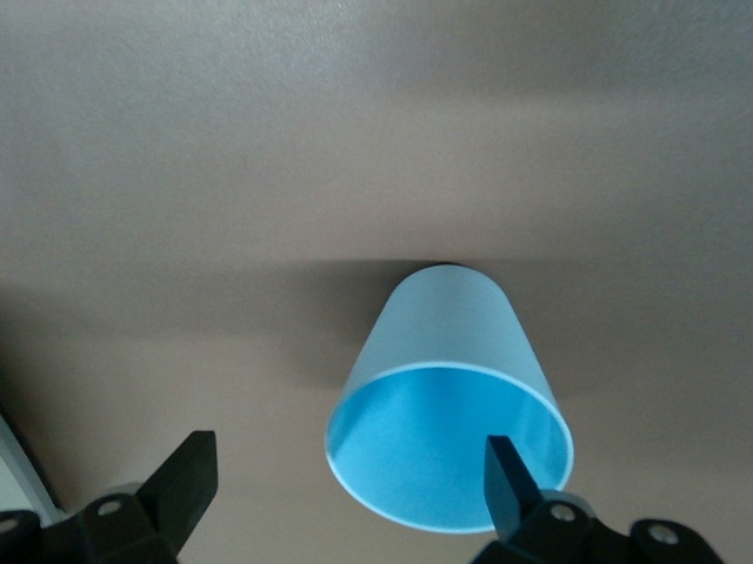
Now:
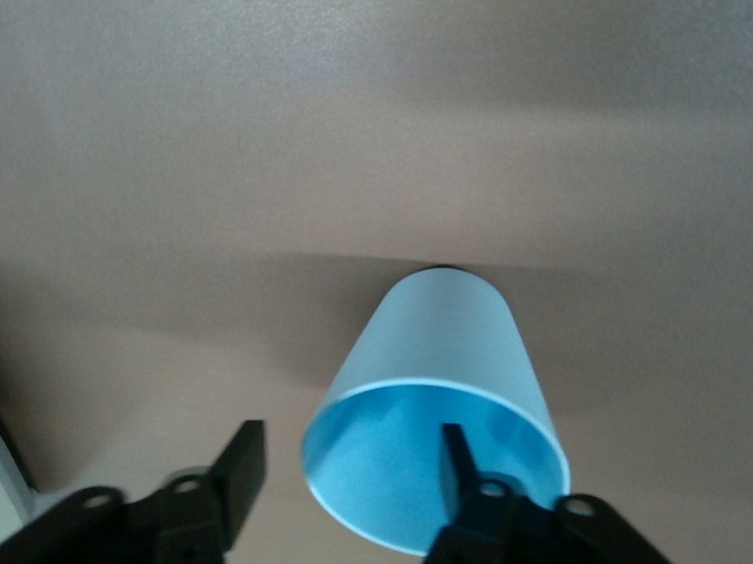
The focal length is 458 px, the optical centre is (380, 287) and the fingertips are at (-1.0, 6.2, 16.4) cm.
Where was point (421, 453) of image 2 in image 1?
[437, 436]
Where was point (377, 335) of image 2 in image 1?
[387, 329]
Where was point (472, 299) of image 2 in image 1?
[473, 290]
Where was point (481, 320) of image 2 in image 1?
[483, 308]
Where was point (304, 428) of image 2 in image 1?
[326, 420]
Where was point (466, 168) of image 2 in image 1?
[458, 170]
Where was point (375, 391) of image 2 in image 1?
[391, 378]
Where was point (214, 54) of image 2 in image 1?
[219, 82]
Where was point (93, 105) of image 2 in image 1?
[107, 136]
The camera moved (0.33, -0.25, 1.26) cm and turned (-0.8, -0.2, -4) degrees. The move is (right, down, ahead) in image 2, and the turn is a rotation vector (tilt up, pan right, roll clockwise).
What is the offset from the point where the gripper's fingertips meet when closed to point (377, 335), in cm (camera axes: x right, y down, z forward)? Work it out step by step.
In image 1: (387, 329)
Lens distortion: small, but the parallax is too slight for a reliable depth
Depth ≈ 14.5 cm
Right of the camera = (x − centre x) × depth ÷ focal length = (377 − 380) × 14.5 ÷ 458 = -0.1 cm
Down from the camera = (y − centre y) × depth ÷ focal length = (335 − 287) × 14.5 ÷ 458 = 1.5 cm
From the fingertips = (right, down, depth) − fingertips = (-0.1, 1.5, 14.5) − (-1.0, 6.2, 16.4) = (0.9, -4.7, -1.9) cm
Is that point where the fingertips would close? no
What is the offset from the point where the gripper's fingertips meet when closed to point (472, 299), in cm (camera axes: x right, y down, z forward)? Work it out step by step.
In image 1: (473, 290)
Lens distortion: small
Without the rotation = (473, 290) rotated by (0.8, 0.2, 4) degrees = (474, 290)
Shift in y = 290 − 299 = -9 px, too small to triangulate
Depth ≈ 16.2 cm
Right of the camera = (x − centre x) × depth ÷ focal length = (472 − 380) × 16.2 ÷ 458 = 3.3 cm
Down from the camera = (y − centre y) × depth ÷ focal length = (299 − 287) × 16.2 ÷ 458 = 0.4 cm
From the fingertips = (right, down, depth) − fingertips = (3.3, 0.4, 16.2) − (-1.0, 6.2, 16.4) = (4.3, -5.8, -0.2) cm
Is that point where the fingertips would close? no
